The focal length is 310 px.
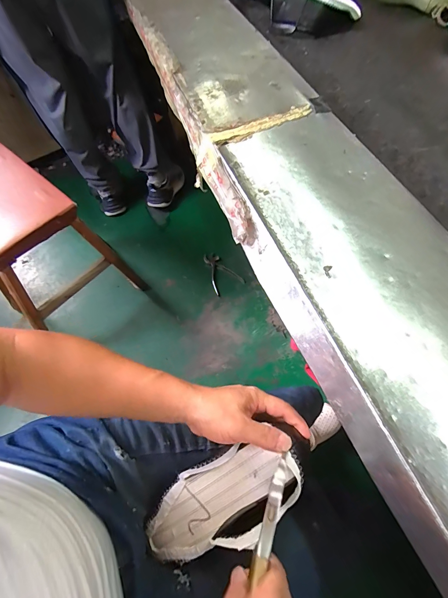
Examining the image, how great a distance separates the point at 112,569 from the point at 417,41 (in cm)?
112.3

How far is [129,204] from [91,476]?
1.14m

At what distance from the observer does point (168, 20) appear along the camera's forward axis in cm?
70.8

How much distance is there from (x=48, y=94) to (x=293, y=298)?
3.272 feet

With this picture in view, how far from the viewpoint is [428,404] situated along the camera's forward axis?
321mm

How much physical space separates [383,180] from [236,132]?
24.8 cm

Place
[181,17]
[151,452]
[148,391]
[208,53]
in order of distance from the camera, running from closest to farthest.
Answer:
[148,391] → [151,452] → [208,53] → [181,17]

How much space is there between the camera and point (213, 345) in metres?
1.04

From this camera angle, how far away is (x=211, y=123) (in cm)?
54.1

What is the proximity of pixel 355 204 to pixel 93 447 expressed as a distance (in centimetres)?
48.9

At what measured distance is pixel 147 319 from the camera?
3.444 feet

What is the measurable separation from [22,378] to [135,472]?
19.6 cm

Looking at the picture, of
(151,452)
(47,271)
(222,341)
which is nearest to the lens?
(151,452)

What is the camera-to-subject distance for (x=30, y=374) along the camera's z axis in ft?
1.06

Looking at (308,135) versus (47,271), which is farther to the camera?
(47,271)

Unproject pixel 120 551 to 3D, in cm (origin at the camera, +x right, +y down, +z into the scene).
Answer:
(-12.5, 30.5, 37.9)

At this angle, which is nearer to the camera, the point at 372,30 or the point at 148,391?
the point at 148,391

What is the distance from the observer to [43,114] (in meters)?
1.04

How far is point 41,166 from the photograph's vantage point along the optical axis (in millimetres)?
1456

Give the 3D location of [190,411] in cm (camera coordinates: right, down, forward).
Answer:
(-3.7, 12.5, 35.0)

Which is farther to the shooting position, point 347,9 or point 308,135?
point 347,9

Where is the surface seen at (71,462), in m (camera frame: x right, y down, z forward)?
(-0.193, 0.206, 0.397)

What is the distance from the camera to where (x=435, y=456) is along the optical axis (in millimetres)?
299
